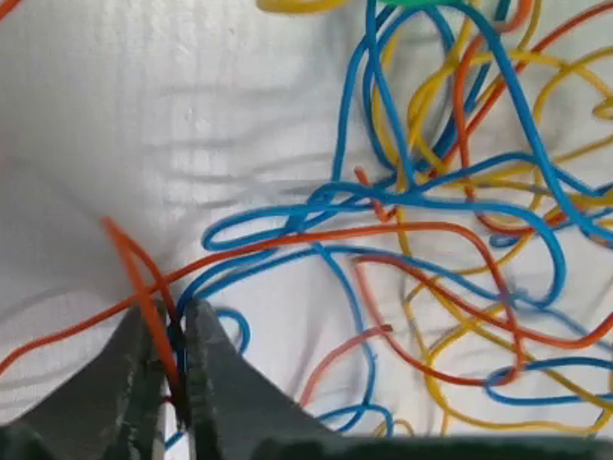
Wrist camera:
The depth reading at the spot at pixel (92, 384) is 8.8cm.
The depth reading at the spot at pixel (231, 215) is 15.3cm.
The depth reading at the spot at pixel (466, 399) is 22.1cm.
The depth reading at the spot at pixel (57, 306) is 14.3cm.
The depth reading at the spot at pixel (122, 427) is 7.3cm.
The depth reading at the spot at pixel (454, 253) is 19.0cm.
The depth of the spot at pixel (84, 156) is 13.1cm.
